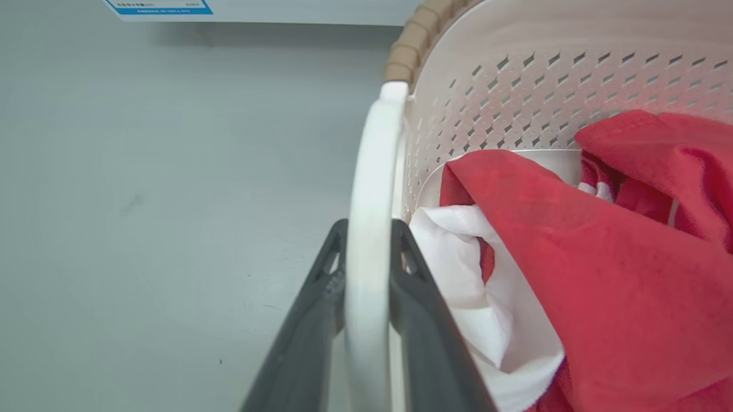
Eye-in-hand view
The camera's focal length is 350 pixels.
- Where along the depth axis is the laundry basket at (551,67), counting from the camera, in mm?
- 166 millimetres
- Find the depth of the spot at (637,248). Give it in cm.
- 13.9 centimetres
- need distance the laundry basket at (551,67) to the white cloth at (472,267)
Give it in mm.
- 105 millimetres
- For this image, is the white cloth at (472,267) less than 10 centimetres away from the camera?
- No
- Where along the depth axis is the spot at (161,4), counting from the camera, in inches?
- 8.9 inches
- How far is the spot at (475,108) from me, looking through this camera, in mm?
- 184 millimetres
